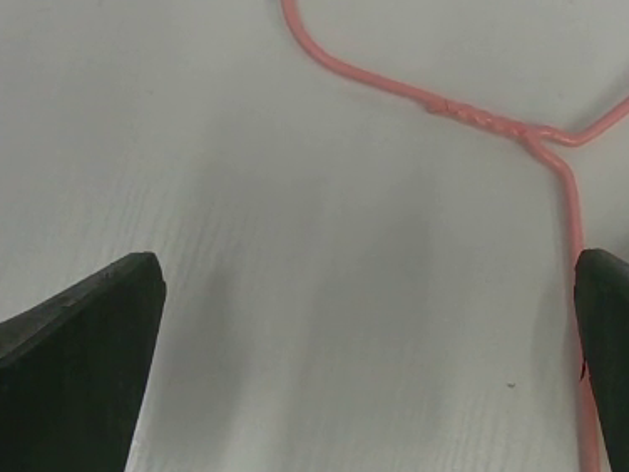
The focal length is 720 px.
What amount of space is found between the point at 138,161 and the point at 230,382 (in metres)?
0.07

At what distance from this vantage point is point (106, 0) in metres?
0.22

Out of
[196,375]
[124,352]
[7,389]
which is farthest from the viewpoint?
[196,375]

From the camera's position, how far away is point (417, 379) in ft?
0.69

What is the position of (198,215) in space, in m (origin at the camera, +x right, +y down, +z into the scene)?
(-0.033, -0.006, 0.212)

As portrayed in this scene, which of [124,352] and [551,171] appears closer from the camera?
[124,352]

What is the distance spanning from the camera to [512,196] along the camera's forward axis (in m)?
0.22

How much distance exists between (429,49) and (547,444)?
0.12 meters

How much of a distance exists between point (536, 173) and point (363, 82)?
0.06m

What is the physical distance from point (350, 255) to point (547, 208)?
0.206ft

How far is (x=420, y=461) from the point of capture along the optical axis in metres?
0.21

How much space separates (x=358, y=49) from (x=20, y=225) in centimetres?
11.0

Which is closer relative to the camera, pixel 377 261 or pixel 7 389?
pixel 7 389

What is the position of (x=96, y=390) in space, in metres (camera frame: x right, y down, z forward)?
(-0.034, 0.024, 0.118)

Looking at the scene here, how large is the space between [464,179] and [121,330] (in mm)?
123

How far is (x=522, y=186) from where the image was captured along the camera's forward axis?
21.8 cm

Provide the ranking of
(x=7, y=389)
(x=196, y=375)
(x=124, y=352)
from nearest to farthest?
(x=7, y=389) < (x=124, y=352) < (x=196, y=375)

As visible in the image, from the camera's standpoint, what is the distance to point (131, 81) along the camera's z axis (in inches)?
8.46

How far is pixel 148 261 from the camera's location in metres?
0.14

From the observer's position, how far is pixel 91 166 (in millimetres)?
212

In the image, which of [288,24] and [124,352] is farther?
[288,24]

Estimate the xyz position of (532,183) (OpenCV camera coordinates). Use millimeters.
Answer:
(68, -16, 218)

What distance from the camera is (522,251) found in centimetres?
21.6
